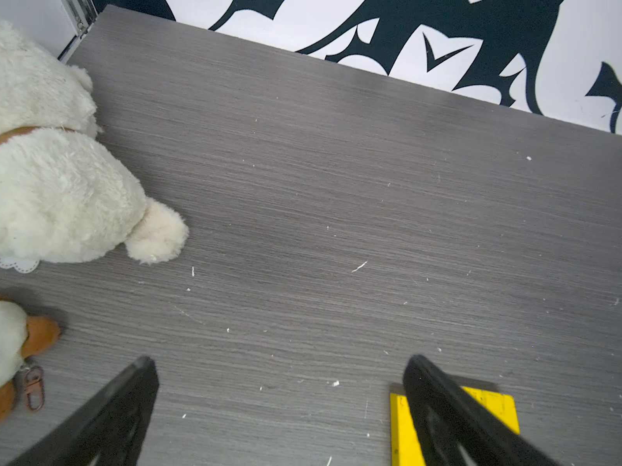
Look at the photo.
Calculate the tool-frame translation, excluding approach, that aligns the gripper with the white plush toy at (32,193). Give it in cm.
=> 17.5 to the left and 2.2 up
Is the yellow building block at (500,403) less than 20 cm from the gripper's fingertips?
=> No
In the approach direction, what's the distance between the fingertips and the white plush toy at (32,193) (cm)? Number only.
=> 11.6
